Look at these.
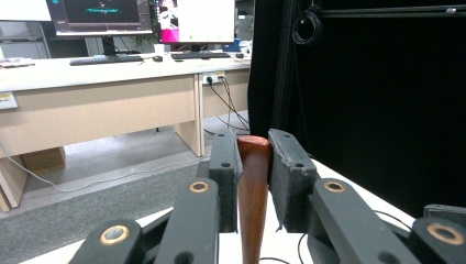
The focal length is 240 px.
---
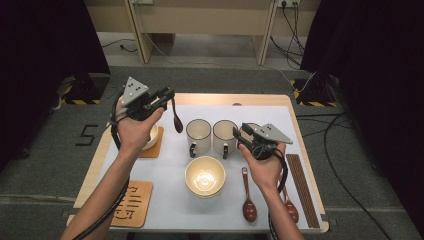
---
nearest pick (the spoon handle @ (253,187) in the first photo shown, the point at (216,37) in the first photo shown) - the spoon handle @ (253,187) in the first photo shown
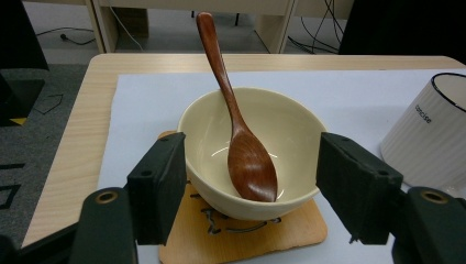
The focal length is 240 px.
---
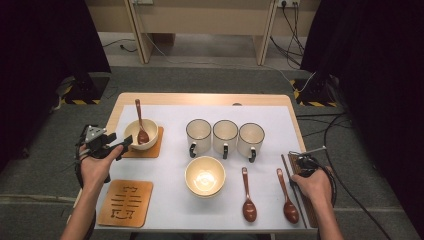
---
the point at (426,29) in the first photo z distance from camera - 0.9 metres
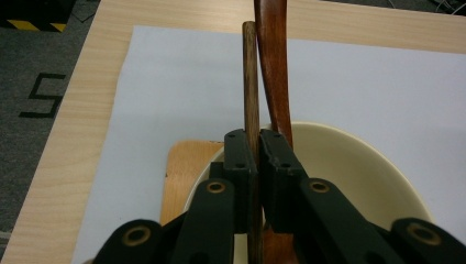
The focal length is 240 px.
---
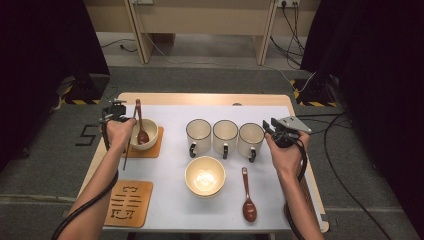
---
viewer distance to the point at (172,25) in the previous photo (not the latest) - 0.3 metres
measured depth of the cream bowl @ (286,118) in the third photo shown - 0.2 metres
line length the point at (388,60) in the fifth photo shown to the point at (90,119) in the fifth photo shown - 0.3 metres
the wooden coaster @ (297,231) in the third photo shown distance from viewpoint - 0.2 metres
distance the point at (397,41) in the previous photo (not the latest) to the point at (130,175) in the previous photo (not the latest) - 0.3 metres
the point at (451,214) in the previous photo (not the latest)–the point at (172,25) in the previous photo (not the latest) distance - 0.3 metres
